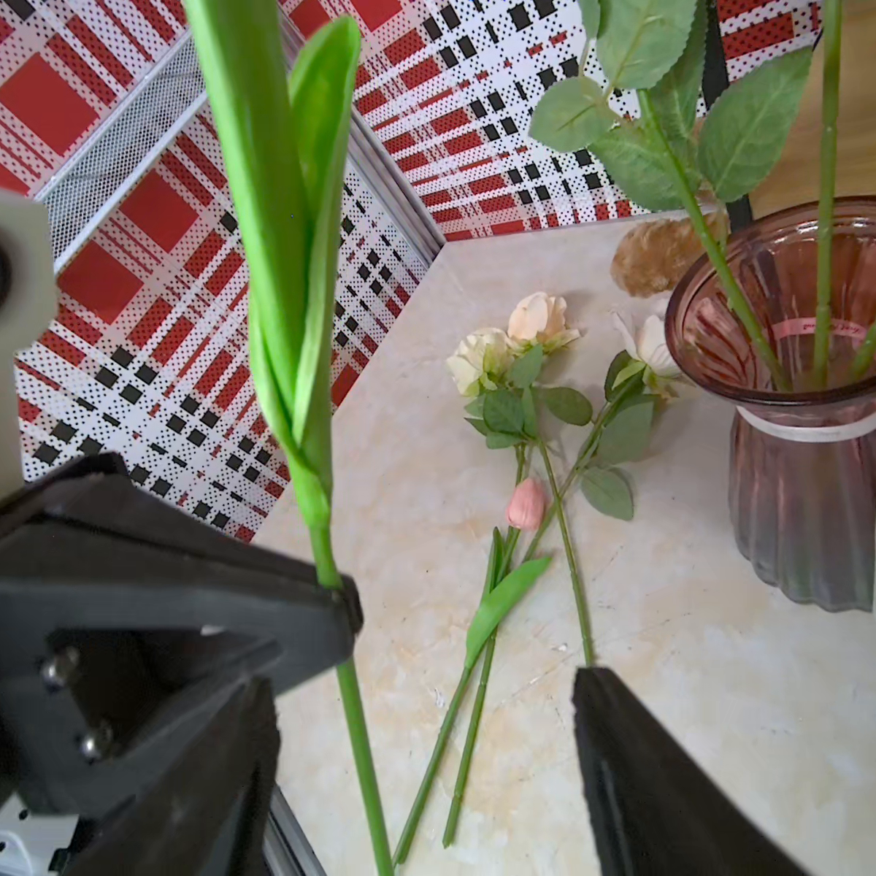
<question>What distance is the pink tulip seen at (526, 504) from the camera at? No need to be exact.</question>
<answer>445 mm.</answer>
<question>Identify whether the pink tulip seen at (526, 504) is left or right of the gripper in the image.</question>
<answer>Right.</answer>
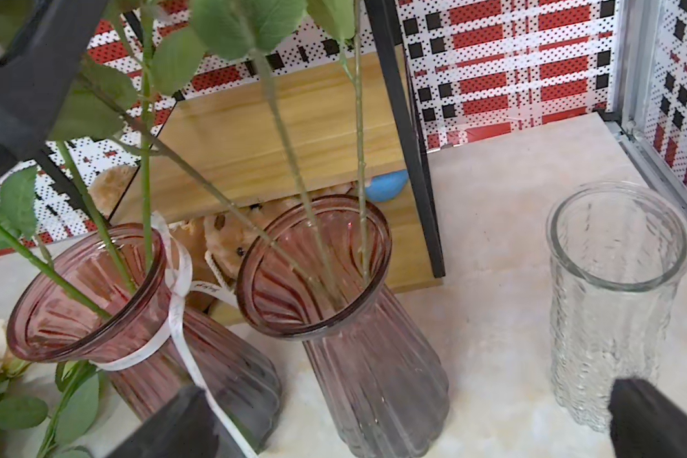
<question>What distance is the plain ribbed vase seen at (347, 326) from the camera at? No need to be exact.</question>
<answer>232 mm.</answer>
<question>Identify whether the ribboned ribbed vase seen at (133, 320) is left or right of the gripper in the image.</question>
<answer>Left.</answer>
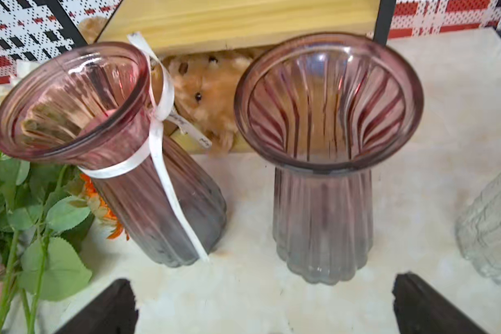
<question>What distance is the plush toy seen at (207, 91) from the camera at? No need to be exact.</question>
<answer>335 mm.</answer>
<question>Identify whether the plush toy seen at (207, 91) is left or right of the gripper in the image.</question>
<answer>Left.</answer>
